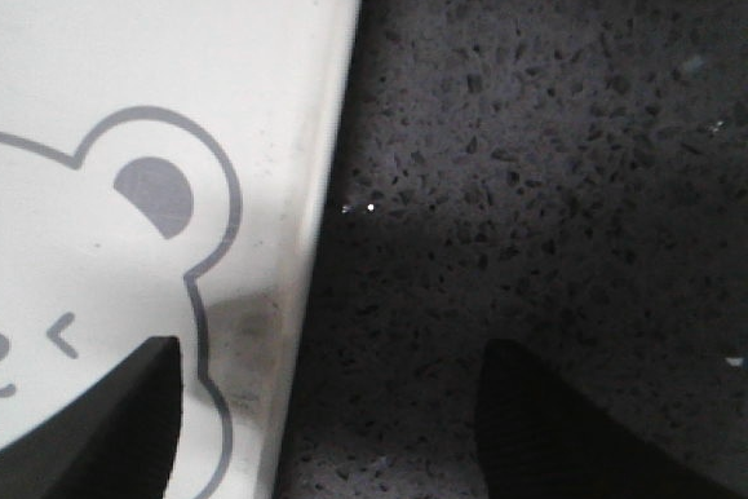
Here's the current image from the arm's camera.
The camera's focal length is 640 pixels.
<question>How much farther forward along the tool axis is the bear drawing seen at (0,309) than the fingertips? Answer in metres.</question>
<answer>approx. 0.018 metres</answer>
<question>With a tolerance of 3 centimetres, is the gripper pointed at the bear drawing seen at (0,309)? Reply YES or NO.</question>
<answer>NO</answer>
